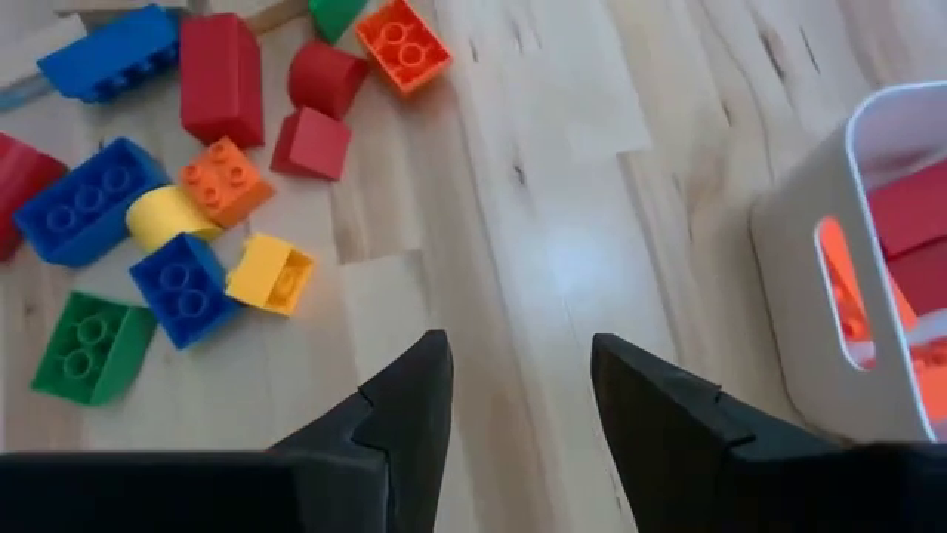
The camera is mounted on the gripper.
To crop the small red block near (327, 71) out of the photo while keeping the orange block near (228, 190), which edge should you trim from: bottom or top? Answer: Top
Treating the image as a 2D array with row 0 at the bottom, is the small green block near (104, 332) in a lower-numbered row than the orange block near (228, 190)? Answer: Yes
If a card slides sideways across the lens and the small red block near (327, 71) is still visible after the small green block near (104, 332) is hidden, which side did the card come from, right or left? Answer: Left
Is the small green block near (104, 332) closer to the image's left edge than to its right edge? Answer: Yes
